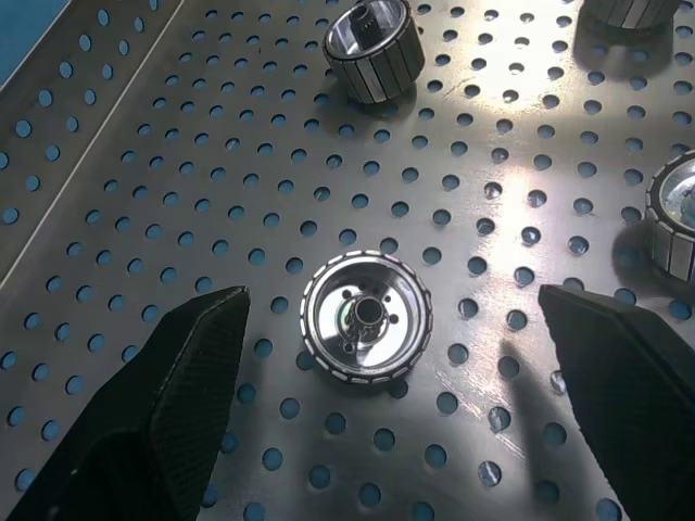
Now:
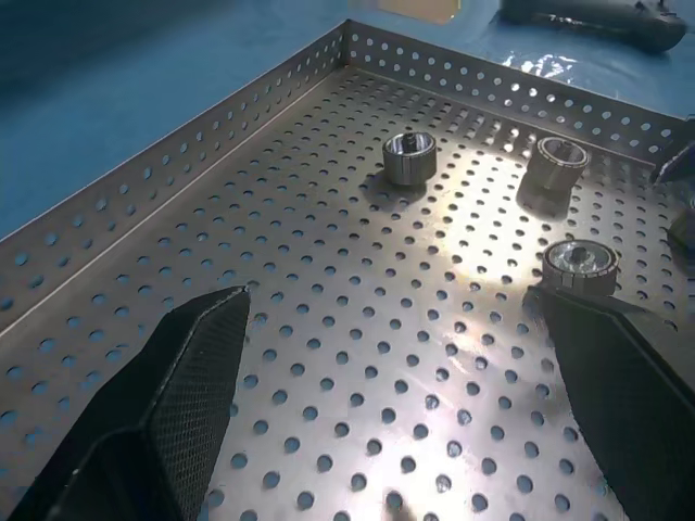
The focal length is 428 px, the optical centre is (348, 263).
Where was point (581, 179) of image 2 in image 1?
out of view
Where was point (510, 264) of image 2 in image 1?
[580, 206]
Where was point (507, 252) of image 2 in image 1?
[572, 186]
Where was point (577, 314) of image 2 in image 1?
on the gripper
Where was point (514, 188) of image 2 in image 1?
[566, 46]
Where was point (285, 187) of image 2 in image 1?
[189, 166]
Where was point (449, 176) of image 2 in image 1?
[449, 57]
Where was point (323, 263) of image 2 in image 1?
[266, 297]
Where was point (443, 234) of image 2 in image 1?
[456, 182]
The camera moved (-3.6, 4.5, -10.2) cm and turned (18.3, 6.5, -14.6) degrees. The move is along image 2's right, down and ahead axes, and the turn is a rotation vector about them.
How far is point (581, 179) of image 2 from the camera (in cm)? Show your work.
Same point in image 1: out of view, so can't triangulate
Estimated depth: about 31.0 cm
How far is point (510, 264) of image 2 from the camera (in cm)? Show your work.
Same point in image 1: (580, 206)
Lens distortion: small
Corrected for the turn = (580, 206) rotated by (-18.3, -6.5, 14.6) degrees = (516, 395)
Parallax in y = 395 - 264 = 131 px
Pixels from centre = 395 - 263 = 132 px
Depth = (focal length * move down - pixels from centre * move ahead) / parallax = (428 * 4.5 - 132 * (-10.2)) / 131 = (1926 - (-1346.4)) / 131 = 3272.4 / 131 = 25.0 cm
